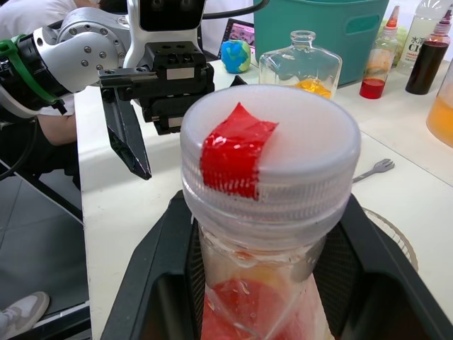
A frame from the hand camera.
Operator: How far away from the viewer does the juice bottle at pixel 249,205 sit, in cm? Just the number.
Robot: 5.4
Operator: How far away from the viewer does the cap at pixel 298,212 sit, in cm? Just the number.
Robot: 5.5
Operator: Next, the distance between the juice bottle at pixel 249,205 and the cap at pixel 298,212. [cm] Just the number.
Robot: 1.0
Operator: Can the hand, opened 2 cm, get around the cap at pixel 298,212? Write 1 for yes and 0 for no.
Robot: 0
